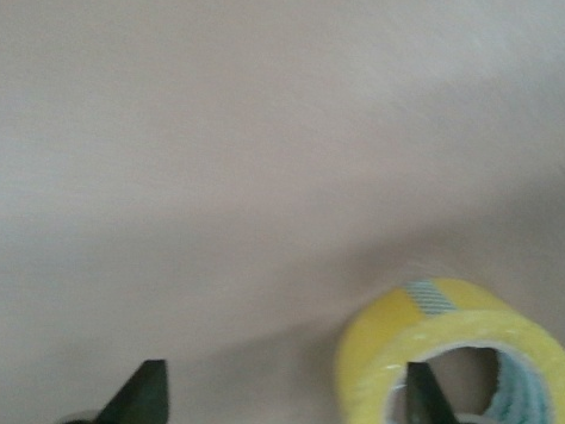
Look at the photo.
Prompt: For this image, determine the depth of the tape at pixel column 460, row 388. Reply in plain English.
Response: The tape at pixel column 460, row 388 has a depth from the camera of 24.0 cm.

Prompt: Is the spot at pixel column 163, row 197 at a shallower depth than the spot at pixel column 540, row 372? Return a boolean.
Response: false

Prompt: What's the camera depth reading for the spot at pixel column 54, row 357? Reply in plain English.
Response: The z-distance from the camera to the spot at pixel column 54, row 357 is 24.2 cm.

Prompt: Straight-line distance, the spot at pixel column 553, row 160 to the spot at pixel column 163, row 197? Reply in plain English.
Response: The actual distance between the spot at pixel column 553, row 160 and the spot at pixel column 163, row 197 is close to 19.6 cm.

Prompt: The spot at pixel column 48, row 255 and the tape at pixel column 460, row 388: distance? Reply in plain English.
Response: The 3D distance between the spot at pixel column 48, row 255 and the tape at pixel column 460, row 388 comes to 22.4 cm.

Prompt: The spot at pixel column 188, row 397 to the spot at pixel column 540, row 372, how far? Reply in plain English.
Response: The spot at pixel column 188, row 397 and the spot at pixel column 540, row 372 are 17.1 cm apart.

Prompt: How far off is the spot at pixel column 48, row 255 from whoever took this picture? Reply in plain English.
Response: The spot at pixel column 48, row 255 has a depth from the camera of 23.5 cm.

Prompt: How far is the spot at pixel column 188, row 397 from me, looking through this camera? Reply in plain English.
Response: The camera is separated from the spot at pixel column 188, row 397 by 24.5 cm.

